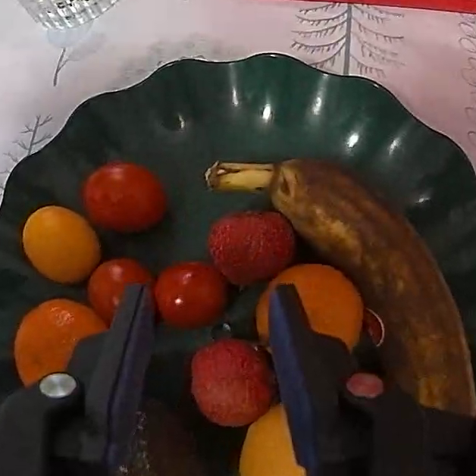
Depth-wise, of the tomato at (124, 197) and the brown banana, the nearer is the brown banana.
The distance between the lens and the dark green wavy plate is 212mm.
The real width of the tomato at (124, 197) is roughly 36mm.
The brown banana at (368, 242) and the dark green wavy plate at (264, 108) sit about 82mm from each other.
